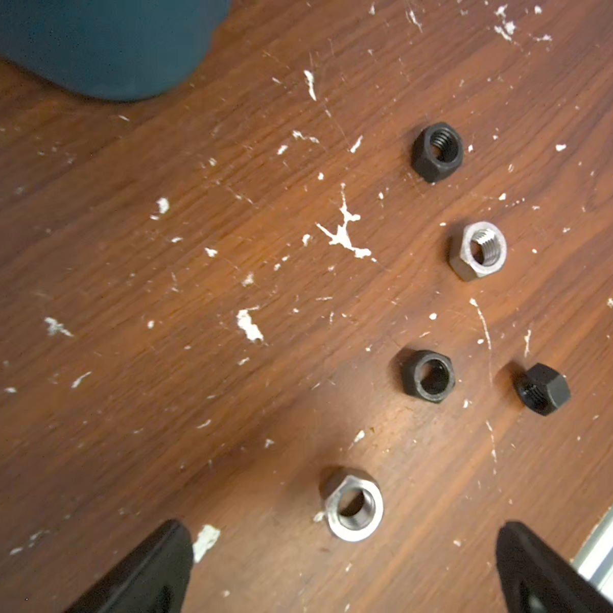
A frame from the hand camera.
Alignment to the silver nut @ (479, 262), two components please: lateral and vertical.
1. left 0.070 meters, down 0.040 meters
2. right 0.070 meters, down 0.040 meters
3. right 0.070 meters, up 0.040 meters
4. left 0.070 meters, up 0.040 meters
3
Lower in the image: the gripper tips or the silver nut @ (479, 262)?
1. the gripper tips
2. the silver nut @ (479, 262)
1
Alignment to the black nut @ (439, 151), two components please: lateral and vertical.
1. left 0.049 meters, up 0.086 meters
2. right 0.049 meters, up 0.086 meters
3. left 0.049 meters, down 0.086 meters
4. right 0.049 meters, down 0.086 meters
2
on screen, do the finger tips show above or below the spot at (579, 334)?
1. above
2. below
2
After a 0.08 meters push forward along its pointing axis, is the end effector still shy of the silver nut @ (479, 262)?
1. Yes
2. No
1
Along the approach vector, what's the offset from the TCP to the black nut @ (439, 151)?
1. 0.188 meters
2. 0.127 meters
2
